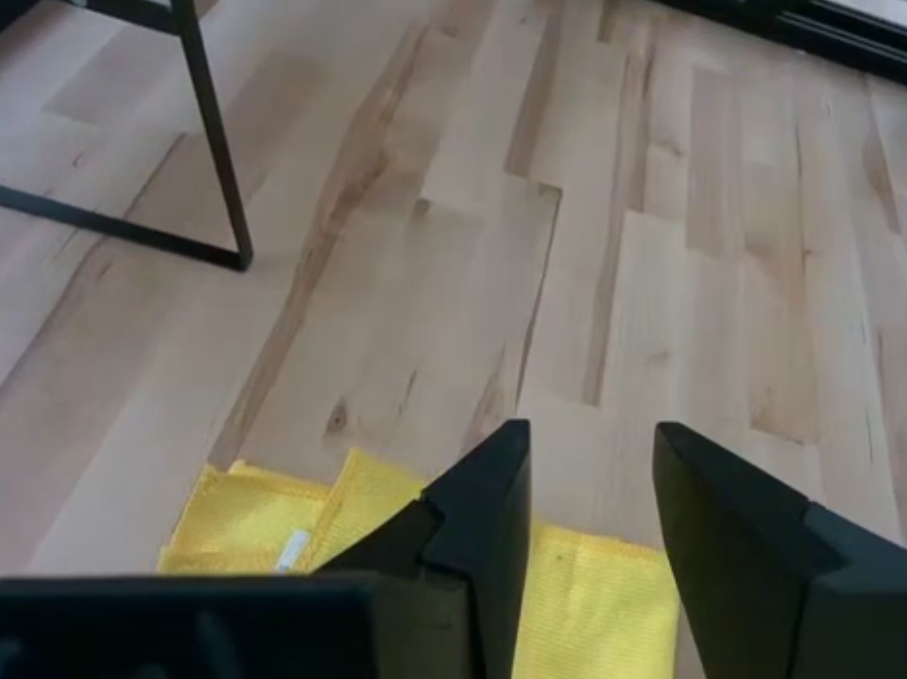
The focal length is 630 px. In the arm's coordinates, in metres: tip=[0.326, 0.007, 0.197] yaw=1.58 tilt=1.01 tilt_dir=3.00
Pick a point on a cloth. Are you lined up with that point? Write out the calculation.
Cloth: at (599, 614)
Going straight down, the gripper lands at: (454, 655)
Gap right in the image ≈ 0.061 m
Gap up in the image ≈ 0.016 m
Image right, in the arm's axes = (cos(yaw), sin(yaw)) = (cos(1.58), sin(1.58)) = (-0.009, 1.000)
Image up, in the arm's axes = (-sin(yaw), cos(yaw)) = (-1.000, -0.009)
Move = gap right × image right + gap up × image up = 0.061 × (-0.009, 1.000) + 0.016 × (-1.000, -0.009) = (-0.017, 0.061) m
Goal = tip + move = (0.326, 0.007) + (-0.017, 0.061) = (0.309, 0.068) m
Distance to move = √((-0.017)² + 0.061²) = 0.063 m
Lined up (within 0.02 m)? 0.063 ≥ 0.02, so no
